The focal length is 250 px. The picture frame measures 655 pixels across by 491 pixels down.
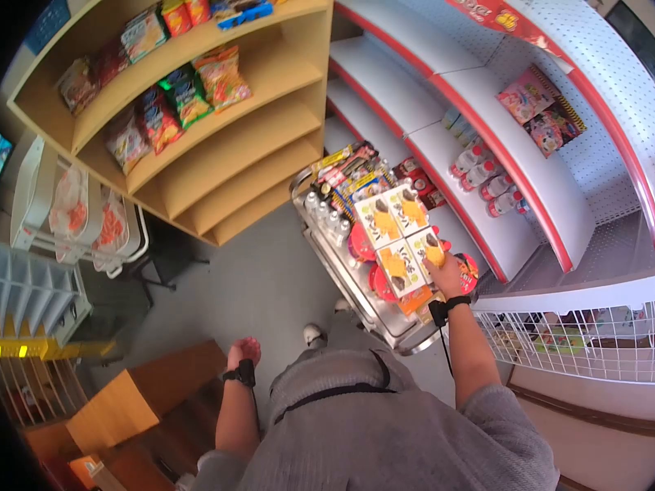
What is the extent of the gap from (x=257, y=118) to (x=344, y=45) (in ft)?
1.89

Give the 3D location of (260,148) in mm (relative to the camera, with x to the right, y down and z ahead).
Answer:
(-312, -435, 1060)

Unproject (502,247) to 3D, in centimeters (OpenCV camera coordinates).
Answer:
(65.6, 1.2, 78.6)

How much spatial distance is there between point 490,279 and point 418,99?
922 millimetres

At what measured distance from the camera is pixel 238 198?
126.1 centimetres

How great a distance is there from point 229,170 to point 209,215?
316 millimetres

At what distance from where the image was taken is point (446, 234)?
1.06 m

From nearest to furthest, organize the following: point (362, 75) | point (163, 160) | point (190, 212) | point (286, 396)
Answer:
point (286, 396) → point (163, 160) → point (362, 75) → point (190, 212)

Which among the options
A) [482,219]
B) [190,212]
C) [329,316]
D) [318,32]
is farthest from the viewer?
[329,316]

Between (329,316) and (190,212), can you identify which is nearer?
(190,212)

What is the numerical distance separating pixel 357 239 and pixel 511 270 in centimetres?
62.7

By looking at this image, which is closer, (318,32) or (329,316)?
(318,32)

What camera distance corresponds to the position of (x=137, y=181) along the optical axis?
26.62 inches

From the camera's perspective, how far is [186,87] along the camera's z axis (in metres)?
0.63

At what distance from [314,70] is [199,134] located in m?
0.47

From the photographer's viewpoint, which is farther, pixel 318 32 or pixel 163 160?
pixel 163 160

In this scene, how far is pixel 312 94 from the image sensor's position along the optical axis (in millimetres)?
920

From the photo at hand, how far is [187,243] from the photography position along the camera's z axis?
1451 millimetres

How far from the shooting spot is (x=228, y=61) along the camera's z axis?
24.02 inches

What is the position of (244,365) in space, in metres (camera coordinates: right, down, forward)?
(-0.209, 0.294, 0.549)

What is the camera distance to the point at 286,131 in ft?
3.45

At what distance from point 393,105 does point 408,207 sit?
1.660ft

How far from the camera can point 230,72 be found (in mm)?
639
